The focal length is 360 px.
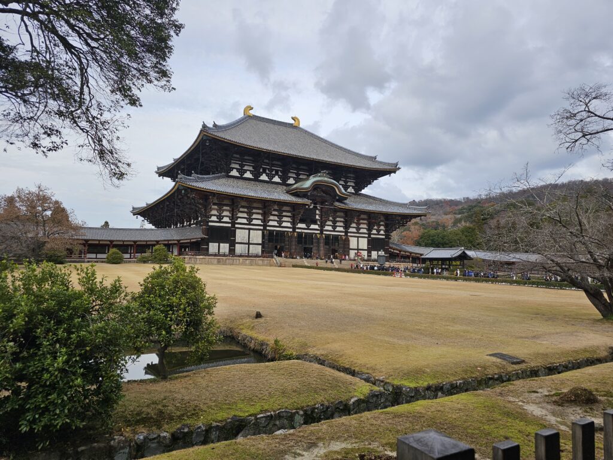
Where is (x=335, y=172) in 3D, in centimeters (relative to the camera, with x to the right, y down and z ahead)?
(374, -745, 4675)

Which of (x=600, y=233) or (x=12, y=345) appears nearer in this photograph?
(x=12, y=345)

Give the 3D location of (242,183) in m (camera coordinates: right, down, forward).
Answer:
(-6.91, -4.98, 38.94)

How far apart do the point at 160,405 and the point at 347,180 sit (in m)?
45.3

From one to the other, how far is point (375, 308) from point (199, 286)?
7.90m

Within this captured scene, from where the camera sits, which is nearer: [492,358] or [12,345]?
[12,345]

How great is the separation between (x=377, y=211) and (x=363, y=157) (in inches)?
480

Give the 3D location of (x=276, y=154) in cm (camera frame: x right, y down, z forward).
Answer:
(-340, -852, 4078)

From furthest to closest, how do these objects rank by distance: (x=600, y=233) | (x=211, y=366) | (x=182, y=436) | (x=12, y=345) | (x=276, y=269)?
(x=276, y=269), (x=600, y=233), (x=211, y=366), (x=182, y=436), (x=12, y=345)

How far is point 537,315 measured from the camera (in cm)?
1180

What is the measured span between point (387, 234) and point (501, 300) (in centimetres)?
3021

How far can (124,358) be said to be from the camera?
12.6ft

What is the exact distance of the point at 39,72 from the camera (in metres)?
7.13

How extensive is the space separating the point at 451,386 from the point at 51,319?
201 inches

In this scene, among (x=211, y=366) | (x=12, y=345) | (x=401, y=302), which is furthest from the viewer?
(x=401, y=302)

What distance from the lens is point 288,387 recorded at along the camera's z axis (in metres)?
4.91

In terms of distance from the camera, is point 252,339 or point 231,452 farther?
point 252,339

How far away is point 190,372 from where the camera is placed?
5789mm

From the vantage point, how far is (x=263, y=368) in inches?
229

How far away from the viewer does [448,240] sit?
64312 millimetres

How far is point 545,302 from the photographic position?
16.2 metres

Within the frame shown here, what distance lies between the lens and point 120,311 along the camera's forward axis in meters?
4.04

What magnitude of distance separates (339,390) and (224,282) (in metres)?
15.0
